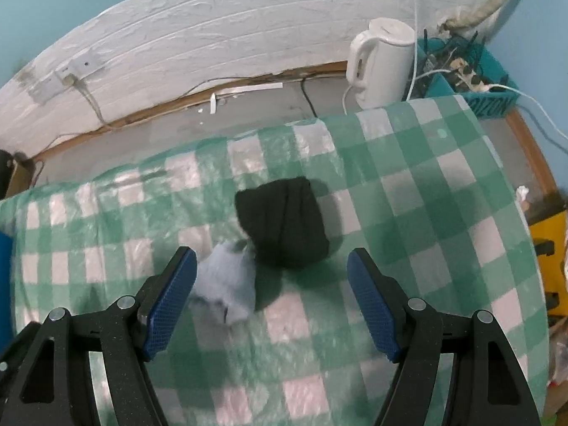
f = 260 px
<question>How far off is the white kettle located at (381,52) from whoever took this picture? I need it in centimeters. Reply in plain English.</question>
<answer>The scene depth at the white kettle located at (381,52) is 49.6 cm.</answer>
<question>Measure the width of the garment located at (279,214) from the image. I need it in centimeters. Reply in plain English.</question>
<answer>To fit around the garment located at (279,214), the fingers should spread 5.0 cm.</answer>
<question>I'd like to know the distance between the white kettle located at (381,52) and the garment located at (279,214). I need it in centimeters. Reply in plain English.</question>
<answer>The white kettle located at (381,52) and the garment located at (279,214) sit about 52.3 cm from each other.</answer>
<question>Depth to the garment located at (279,214), please. I need it in centimeters. Reply in plain English.</question>
<answer>The garment located at (279,214) sits 16.8 cm from the camera.</answer>
